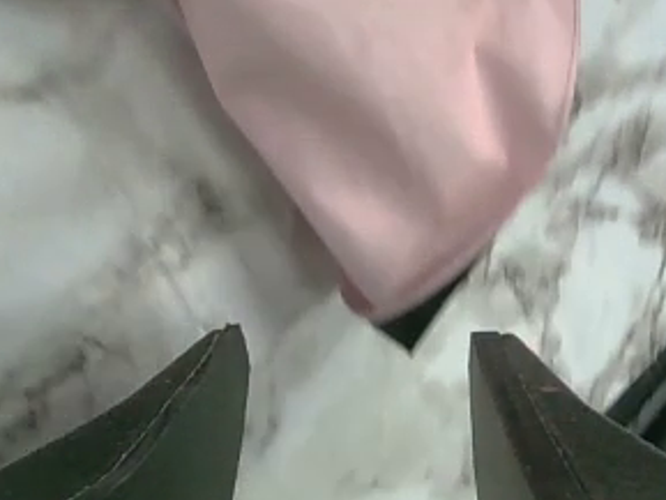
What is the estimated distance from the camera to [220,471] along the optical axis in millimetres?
103

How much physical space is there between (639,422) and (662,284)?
0.145 feet

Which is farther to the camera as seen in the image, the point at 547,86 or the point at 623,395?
the point at 623,395

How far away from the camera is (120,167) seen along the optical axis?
0.579 ft

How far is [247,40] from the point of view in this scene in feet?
0.474

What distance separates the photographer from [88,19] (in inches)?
6.80

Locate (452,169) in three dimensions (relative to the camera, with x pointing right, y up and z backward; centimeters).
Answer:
(2.1, 1.4, -15.6)

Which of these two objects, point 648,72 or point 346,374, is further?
point 648,72

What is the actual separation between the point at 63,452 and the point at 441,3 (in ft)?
0.302

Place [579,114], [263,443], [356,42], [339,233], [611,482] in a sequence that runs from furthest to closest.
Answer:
[579,114] > [263,443] > [339,233] > [356,42] > [611,482]

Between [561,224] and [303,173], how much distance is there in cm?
11.2

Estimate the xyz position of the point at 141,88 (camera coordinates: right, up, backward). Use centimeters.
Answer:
(-3.7, 3.1, -17.9)

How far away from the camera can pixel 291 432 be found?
19.8 cm

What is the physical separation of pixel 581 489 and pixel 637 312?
7.99 inches

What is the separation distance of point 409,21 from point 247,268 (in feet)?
0.227

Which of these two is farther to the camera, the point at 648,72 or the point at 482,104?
the point at 648,72

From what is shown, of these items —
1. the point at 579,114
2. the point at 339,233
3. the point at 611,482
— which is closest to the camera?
the point at 611,482

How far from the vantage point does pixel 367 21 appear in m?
0.142

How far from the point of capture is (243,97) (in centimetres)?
15.7

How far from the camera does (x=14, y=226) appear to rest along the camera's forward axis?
165 millimetres

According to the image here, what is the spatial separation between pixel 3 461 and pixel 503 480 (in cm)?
10.9

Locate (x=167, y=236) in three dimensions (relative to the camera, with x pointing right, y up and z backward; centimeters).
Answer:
(-3.3, 0.3, -18.2)

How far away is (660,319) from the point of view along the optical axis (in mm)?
279
